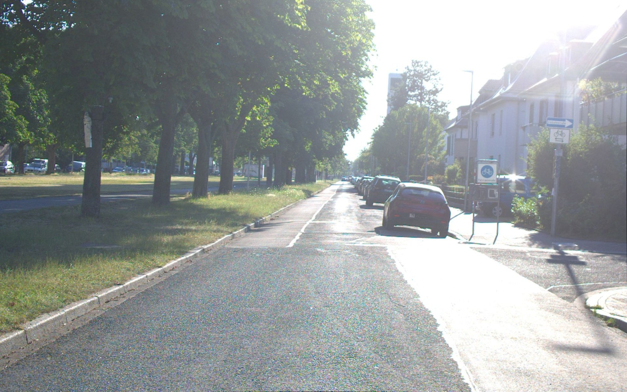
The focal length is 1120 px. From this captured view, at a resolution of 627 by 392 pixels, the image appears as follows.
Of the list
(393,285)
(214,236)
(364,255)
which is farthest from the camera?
(214,236)

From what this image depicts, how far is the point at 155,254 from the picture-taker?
1901 centimetres

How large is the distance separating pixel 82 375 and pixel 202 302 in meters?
4.90

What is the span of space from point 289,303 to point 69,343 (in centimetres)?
374

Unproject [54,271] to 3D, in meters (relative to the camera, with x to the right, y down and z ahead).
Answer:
(-3.36, 1.03, 14.63)

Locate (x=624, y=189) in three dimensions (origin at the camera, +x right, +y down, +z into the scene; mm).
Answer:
(8723, -75, 31151)

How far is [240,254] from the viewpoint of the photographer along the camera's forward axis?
2233 centimetres

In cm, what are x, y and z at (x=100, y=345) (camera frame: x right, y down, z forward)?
(-194, 140, 1029)

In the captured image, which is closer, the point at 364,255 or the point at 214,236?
the point at 364,255

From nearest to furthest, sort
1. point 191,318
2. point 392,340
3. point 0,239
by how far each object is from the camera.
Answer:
point 392,340, point 191,318, point 0,239

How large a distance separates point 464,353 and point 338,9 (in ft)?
91.0

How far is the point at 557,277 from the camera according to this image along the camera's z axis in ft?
64.0

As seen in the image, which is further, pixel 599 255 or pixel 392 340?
pixel 599 255

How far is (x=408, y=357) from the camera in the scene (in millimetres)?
9895

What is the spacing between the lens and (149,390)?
8216mm

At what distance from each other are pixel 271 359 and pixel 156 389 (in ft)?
5.66

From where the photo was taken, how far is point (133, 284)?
14771 millimetres

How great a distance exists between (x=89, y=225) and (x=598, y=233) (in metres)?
14.5

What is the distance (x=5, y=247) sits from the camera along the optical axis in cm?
1770

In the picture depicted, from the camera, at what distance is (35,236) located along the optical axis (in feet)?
68.5

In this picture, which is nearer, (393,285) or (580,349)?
(580,349)

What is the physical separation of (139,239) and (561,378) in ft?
47.0

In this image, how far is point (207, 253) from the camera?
2139cm
